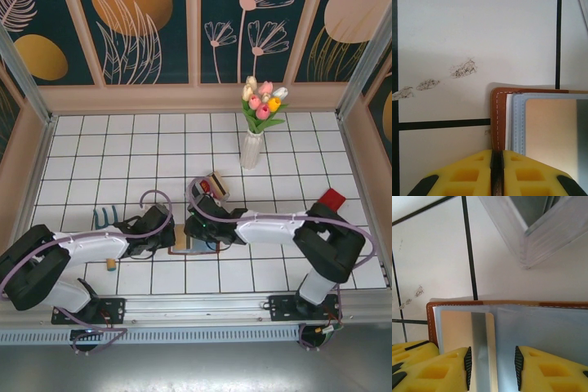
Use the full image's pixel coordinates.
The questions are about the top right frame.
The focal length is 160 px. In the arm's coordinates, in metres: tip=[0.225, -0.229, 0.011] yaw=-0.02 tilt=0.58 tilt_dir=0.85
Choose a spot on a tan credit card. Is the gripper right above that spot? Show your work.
Tan credit card: at (549, 134)
Where the gripper would land: (497, 157)
Offset right in the image ≈ 0.032 m
Offset up in the image ≈ 0.012 m
Image right, in the arm's axes = (cos(yaw), sin(yaw)) = (cos(-0.02), sin(-0.02)) = (1.000, -0.020)
Image up, in the arm's axes = (-sin(yaw), cos(yaw)) = (0.020, 1.000)
Move = offset right · image right + offset up · image up = 0.032 · (1.000, -0.020) + 0.012 · (0.020, 1.000) = (0.032, 0.011) m
Target = tip + move = (0.225, -0.229) + (0.032, 0.011) = (0.257, -0.218) m
Length of the move = √(0.032² + 0.011²) = 0.034 m
Lined up (within 0.02 m)? 0.034 ≥ 0.02, so no
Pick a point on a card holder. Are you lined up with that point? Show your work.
Card holder: at (496, 118)
Where the gripper would land: (497, 157)
Offset right in the image ≈ 0.000 m
Offset up in the image ≈ 0.023 m
Image right, in the arm's axes = (cos(yaw), sin(yaw)) = (cos(-0.02), sin(-0.02)) = (1.000, -0.020)
Image up, in the arm's axes = (-sin(yaw), cos(yaw)) = (0.020, 1.000)
Move = offset right · image right + offset up · image up = 0.000 · (1.000, -0.020) + 0.023 · (0.020, 1.000) = (0.000, 0.023) m
Target = tip + move = (0.225, -0.229) + (0.000, 0.023) = (0.225, -0.206) m
Length of the move = √(0.000² + 0.023²) = 0.023 m
Lined up (within 0.02 m)? 0.023 ≥ 0.02, so no
